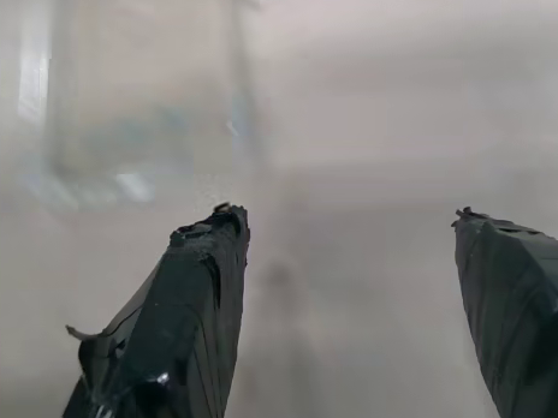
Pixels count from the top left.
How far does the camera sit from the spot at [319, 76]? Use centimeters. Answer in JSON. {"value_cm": 14.2}
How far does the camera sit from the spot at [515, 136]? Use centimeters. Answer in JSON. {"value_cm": 12.7}
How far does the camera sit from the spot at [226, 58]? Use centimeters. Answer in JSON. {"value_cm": 14.7}
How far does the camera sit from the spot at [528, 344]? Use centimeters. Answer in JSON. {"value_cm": 6.6}
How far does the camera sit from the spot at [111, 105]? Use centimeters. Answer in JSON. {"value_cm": 14.4}
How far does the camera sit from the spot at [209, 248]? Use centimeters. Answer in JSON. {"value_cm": 8.0}
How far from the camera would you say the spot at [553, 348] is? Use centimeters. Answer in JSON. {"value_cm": 6.1}
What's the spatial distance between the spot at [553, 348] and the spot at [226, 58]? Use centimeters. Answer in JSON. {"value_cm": 12.0}
